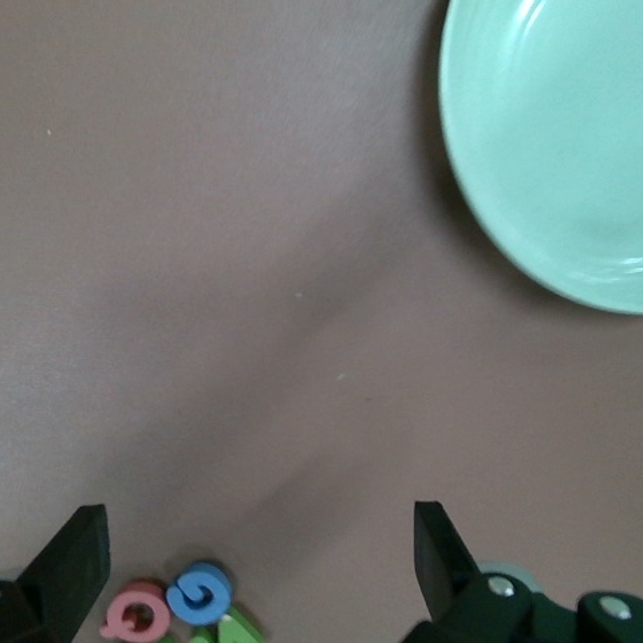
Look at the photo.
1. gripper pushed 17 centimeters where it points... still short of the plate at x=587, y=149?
No
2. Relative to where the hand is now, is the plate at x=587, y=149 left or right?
Right
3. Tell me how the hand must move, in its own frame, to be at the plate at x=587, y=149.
Right by 14.3 centimeters; up by 13.0 centimeters; forward by 8.2 centimeters
